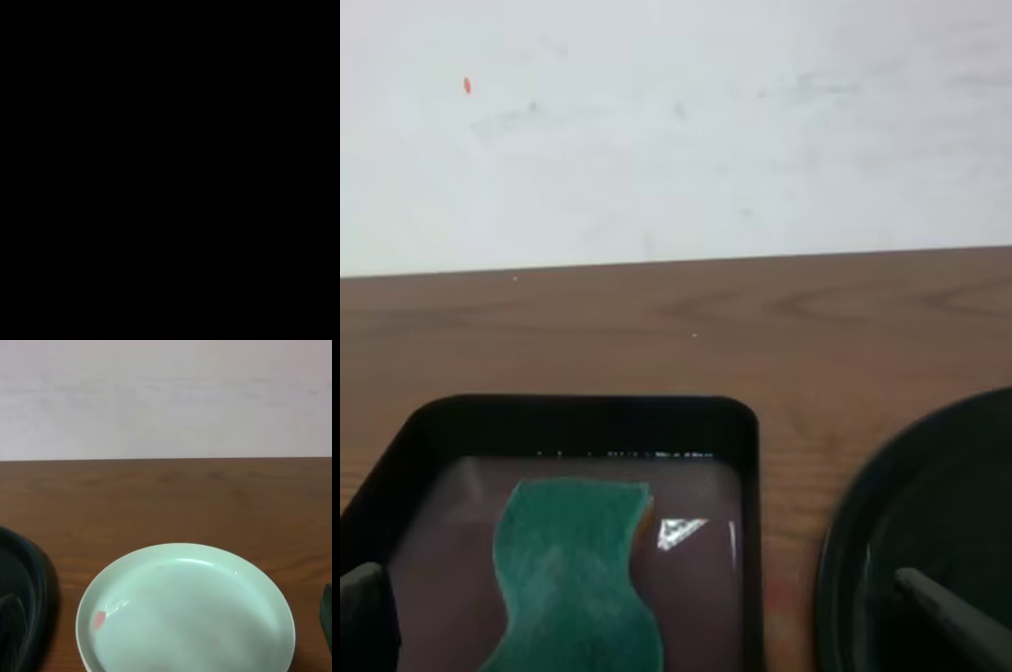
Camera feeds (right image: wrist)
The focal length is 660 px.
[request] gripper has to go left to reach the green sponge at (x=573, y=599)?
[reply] Yes
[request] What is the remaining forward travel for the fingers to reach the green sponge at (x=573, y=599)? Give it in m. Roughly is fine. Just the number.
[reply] 0.13
